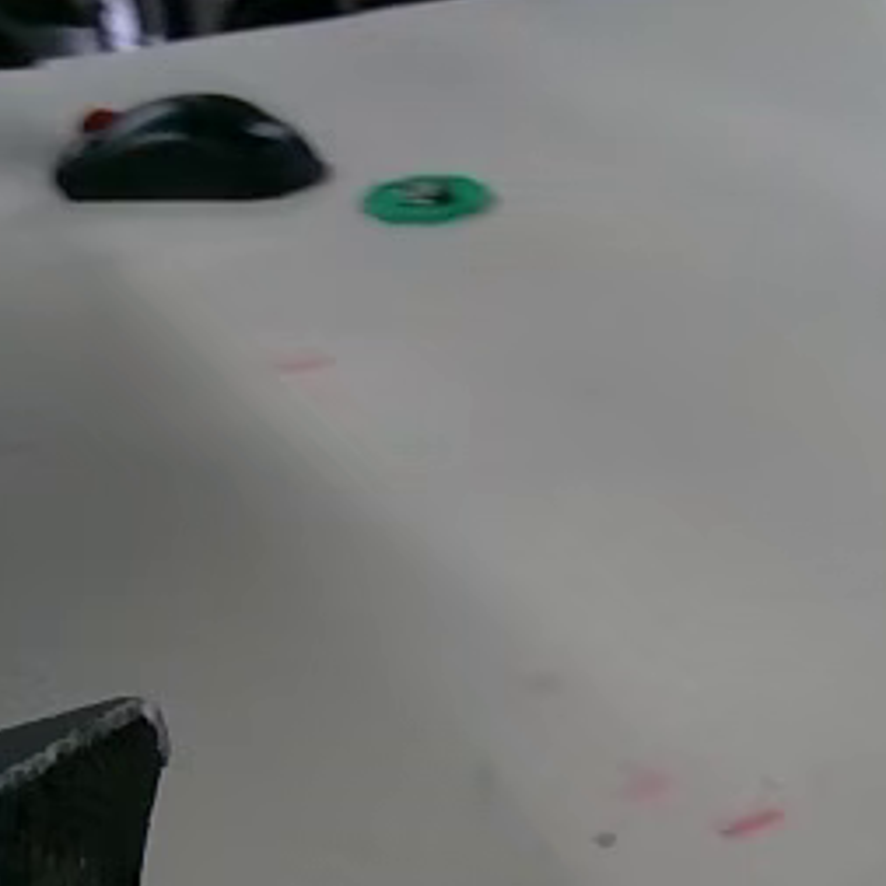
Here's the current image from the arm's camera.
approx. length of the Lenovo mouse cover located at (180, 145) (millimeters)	92
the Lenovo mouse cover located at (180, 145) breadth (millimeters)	38
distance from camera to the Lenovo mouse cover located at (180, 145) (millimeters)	514
